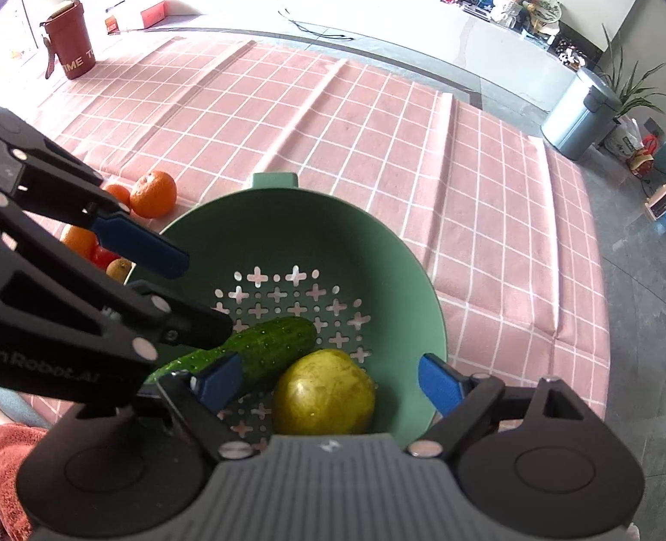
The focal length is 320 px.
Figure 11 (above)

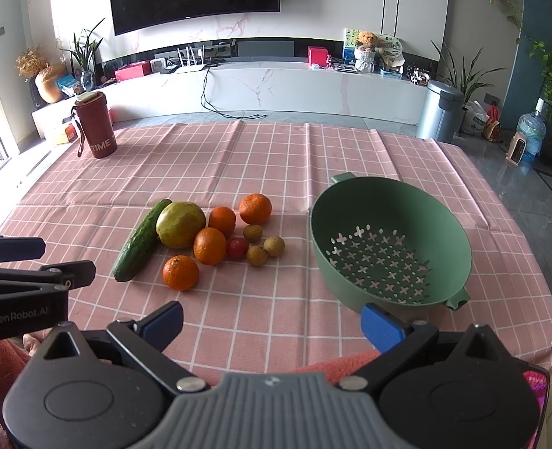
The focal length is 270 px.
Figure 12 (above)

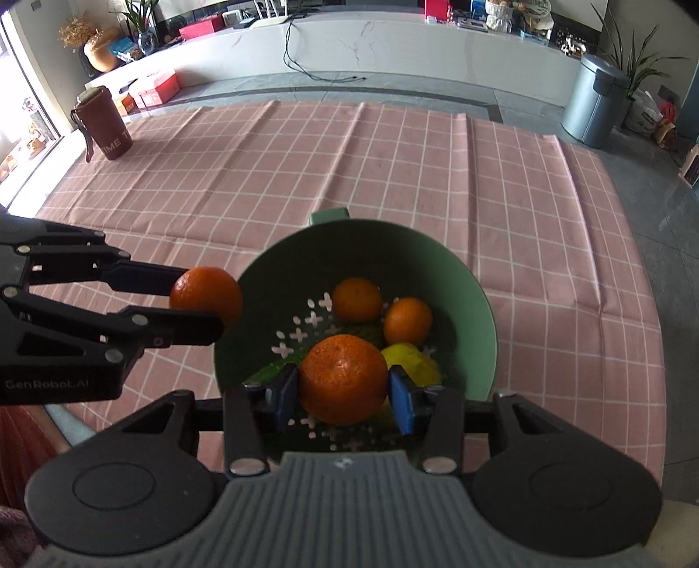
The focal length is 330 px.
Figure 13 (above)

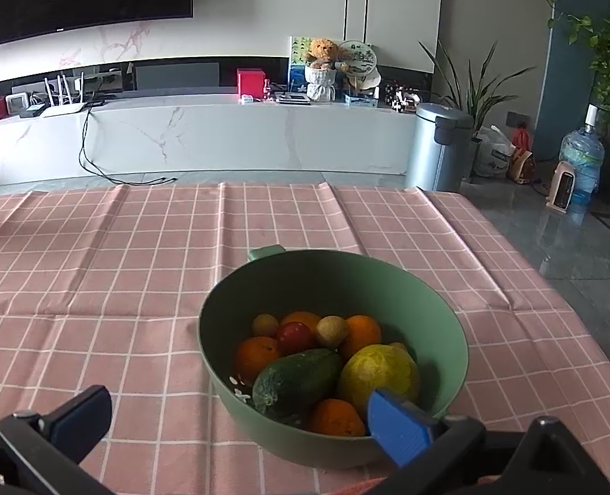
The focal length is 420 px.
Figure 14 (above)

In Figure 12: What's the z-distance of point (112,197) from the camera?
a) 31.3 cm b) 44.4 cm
b
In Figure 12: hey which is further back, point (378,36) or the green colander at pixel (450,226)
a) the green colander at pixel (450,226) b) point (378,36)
b
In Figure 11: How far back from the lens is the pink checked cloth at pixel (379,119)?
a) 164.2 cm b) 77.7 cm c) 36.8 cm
c
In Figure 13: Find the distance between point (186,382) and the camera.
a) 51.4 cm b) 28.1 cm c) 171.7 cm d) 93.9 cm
b
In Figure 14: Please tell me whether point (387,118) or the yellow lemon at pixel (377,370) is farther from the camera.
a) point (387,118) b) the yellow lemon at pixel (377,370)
a
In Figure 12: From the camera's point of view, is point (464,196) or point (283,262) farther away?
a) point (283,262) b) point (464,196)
b
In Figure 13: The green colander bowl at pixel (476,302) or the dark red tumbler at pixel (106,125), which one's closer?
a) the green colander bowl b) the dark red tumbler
a
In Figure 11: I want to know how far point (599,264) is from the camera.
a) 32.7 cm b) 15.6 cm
a
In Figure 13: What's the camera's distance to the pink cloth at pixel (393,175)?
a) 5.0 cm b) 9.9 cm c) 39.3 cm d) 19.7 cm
c
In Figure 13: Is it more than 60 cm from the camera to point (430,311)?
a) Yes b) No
b
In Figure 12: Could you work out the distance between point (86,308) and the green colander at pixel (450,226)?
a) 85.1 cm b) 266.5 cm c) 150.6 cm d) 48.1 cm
d
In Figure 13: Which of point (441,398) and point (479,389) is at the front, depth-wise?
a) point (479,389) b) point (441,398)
b
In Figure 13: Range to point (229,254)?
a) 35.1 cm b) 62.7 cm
a
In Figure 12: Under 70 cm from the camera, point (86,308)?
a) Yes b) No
a
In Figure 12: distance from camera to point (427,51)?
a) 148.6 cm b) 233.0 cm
a
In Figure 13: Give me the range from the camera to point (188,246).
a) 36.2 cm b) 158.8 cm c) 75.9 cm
a
